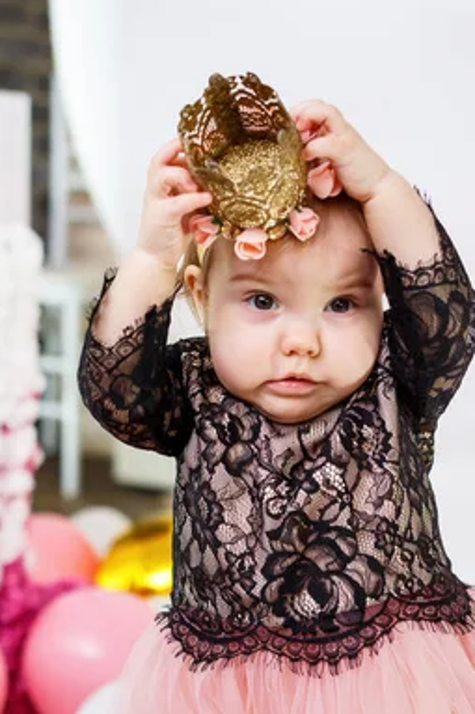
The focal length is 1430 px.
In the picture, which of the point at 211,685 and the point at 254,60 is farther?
the point at 254,60

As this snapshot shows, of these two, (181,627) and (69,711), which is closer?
(181,627)

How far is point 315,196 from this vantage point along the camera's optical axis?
4.87 feet

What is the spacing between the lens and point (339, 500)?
4.87 feet

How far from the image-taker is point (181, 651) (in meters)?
1.51

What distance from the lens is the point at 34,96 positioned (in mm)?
5377

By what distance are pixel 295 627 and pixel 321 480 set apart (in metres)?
0.15

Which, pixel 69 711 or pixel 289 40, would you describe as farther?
pixel 289 40

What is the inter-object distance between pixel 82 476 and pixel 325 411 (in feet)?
12.9

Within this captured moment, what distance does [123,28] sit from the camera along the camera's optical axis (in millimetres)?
3896

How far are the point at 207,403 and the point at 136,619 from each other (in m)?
1.11

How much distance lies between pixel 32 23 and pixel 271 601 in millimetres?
4116

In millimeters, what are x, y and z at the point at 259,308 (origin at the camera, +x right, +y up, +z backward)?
(24, 51, -1505)

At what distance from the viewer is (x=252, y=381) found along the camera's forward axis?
1.49m

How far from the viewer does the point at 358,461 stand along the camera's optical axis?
150 centimetres

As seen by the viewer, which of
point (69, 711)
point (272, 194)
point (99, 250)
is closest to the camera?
point (272, 194)

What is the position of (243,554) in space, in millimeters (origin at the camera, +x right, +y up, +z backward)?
(6, -205, -1489)

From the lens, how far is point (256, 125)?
4.80 ft

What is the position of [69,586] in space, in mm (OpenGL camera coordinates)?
(-337, -461, -2899)

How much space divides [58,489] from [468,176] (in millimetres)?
2407

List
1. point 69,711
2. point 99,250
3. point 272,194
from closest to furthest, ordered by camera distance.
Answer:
point 272,194 → point 69,711 → point 99,250

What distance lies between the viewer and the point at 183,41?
375 centimetres

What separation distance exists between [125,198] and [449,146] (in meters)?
1.05
